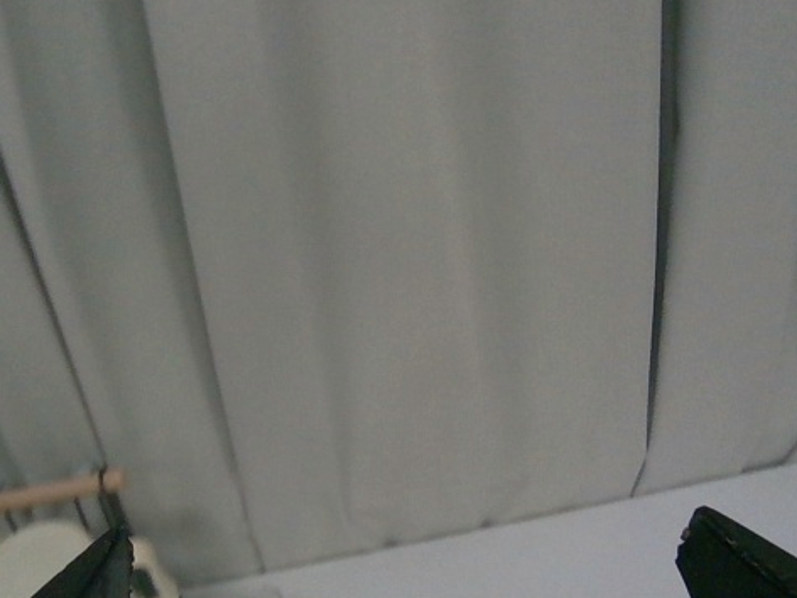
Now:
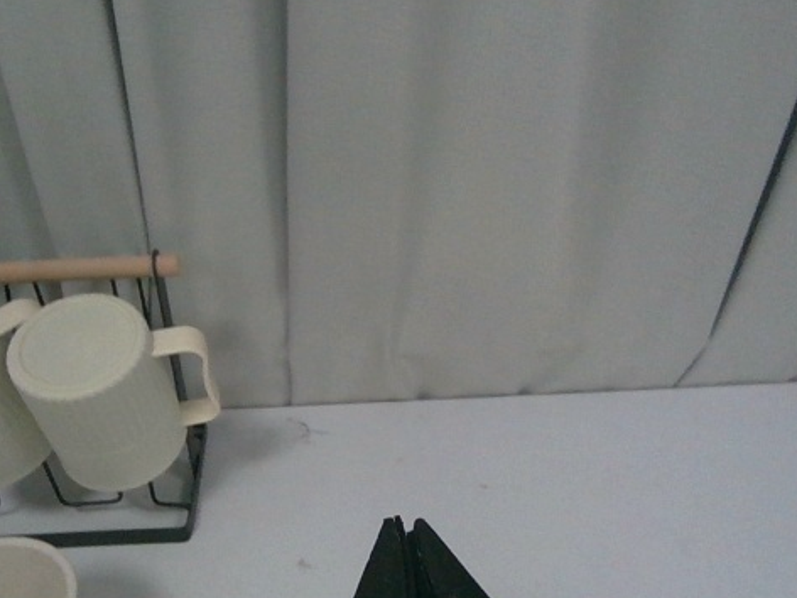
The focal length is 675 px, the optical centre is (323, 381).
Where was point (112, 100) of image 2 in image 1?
[49, 343]
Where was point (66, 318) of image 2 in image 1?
[21, 553]
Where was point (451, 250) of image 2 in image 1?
[380, 414]
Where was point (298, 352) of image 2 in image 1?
[259, 524]
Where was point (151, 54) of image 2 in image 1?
[76, 303]
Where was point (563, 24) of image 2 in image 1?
[430, 217]
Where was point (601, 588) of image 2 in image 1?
out of view
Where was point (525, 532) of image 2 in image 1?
out of view
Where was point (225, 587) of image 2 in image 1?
out of view
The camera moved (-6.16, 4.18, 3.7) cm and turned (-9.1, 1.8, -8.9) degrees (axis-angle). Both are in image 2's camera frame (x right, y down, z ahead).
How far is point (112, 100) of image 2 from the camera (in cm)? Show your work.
In image 1: (49, 343)
Lens distortion: small
Without the rotation = (49, 343) rotated by (9.1, -1.8, 8.9) degrees = (34, 187)
Disparity in y = 187 - 100 = 87 px
Pixels from centre = 187 - 381 = -194 px
Depth = (focal length * move down - pixels from centre * move ahead) / disparity = (675 * 4.18 - (-194) * 3.7) / 87 = (2821.5 - (-717.8)) / 87 = 3539.3 / 87 = 40.7 cm
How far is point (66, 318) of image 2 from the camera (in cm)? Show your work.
In image 1: (21, 553)
Lens distortion: small
Without the rotation = (21, 553) rotated by (9.1, -1.8, 8.9) degrees = (-13, 395)
Disparity in x = -13 - 66 = -79 px
Pixels from centre = -13 - 323 = -336 px
Depth = (focal length * move right - pixels from centre * move ahead) / disparity = (675 * (-6.16) - (-336) * 3.7) / (-79) = (-4158 - (-1243.2)) / (-79) = -2914.8 / (-79) = 36.9 cm
